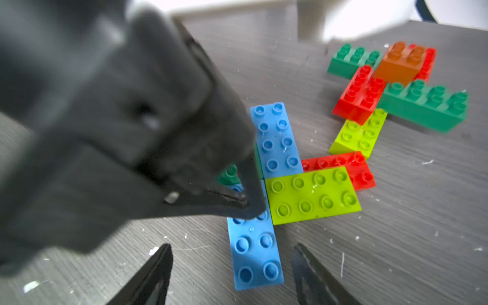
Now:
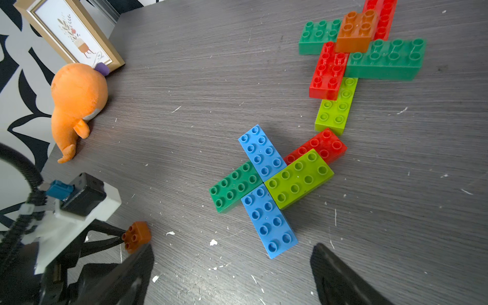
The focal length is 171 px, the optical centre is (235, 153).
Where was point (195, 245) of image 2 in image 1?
[125, 248]
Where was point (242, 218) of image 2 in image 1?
[211, 229]
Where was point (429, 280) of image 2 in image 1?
out of view
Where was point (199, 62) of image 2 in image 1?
[214, 46]
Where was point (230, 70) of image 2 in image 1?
[246, 64]
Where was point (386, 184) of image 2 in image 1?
[410, 239]
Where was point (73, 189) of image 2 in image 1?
moved
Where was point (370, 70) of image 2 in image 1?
[406, 106]
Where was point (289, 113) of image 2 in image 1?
[302, 125]
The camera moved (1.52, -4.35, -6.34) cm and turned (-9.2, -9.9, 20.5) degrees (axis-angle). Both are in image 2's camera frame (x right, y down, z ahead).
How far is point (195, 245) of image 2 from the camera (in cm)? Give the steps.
Same point in image 1: (125, 248)
Lens distortion: small, but non-square pixels can throw off triangulation
Depth by eye ≈ 24.2 cm
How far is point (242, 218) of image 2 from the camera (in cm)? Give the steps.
Same point in image 1: (211, 229)
Lens distortion: small, but non-square pixels can throw off triangulation
Depth by eye ≈ 22.8 cm
